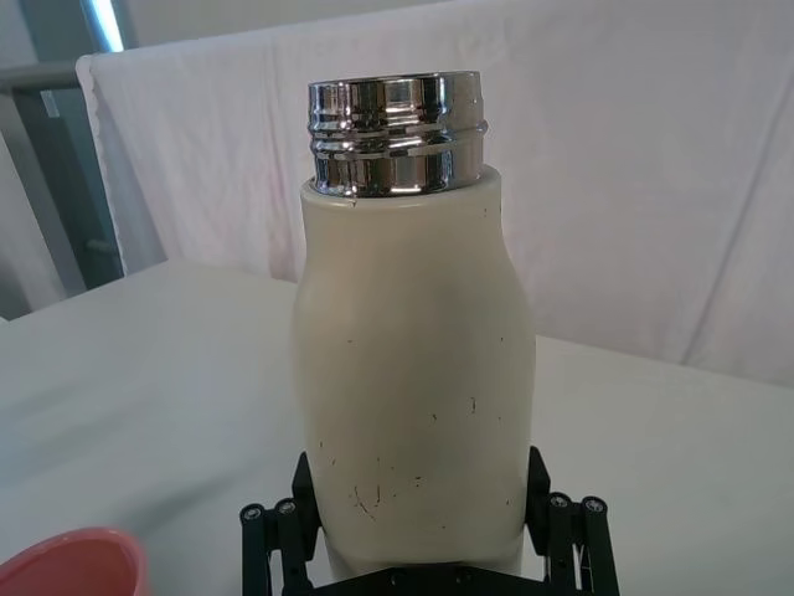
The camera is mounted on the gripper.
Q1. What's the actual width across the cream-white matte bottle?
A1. 6.1 cm

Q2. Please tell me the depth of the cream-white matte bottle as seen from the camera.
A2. 11.1 cm

